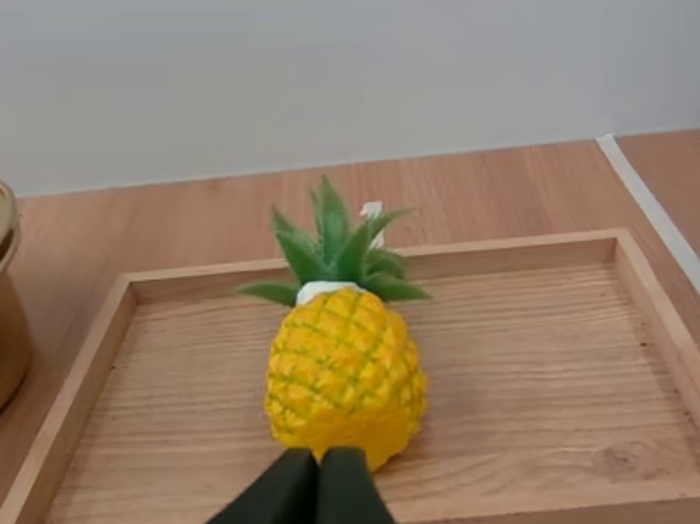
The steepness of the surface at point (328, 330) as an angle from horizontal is 7 degrees.
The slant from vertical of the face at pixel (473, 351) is 90 degrees.
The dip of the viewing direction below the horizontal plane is 34 degrees.
